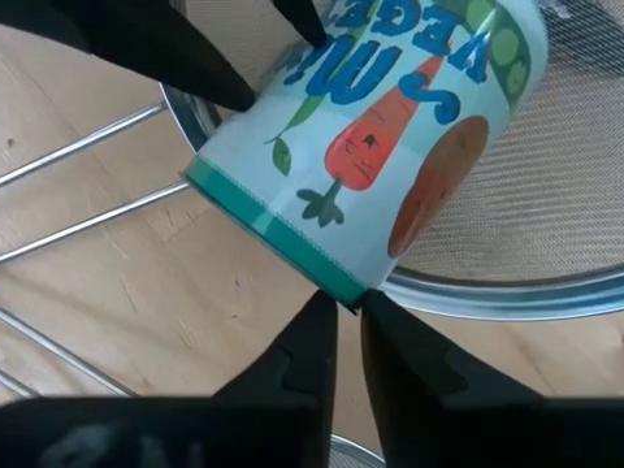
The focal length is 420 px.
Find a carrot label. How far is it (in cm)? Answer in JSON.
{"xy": [336, 167], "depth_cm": 8.9}
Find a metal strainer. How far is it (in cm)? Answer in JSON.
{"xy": [541, 247], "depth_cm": 15.7}
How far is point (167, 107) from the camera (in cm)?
15.7
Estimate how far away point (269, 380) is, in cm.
5.9
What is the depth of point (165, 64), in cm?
8.8
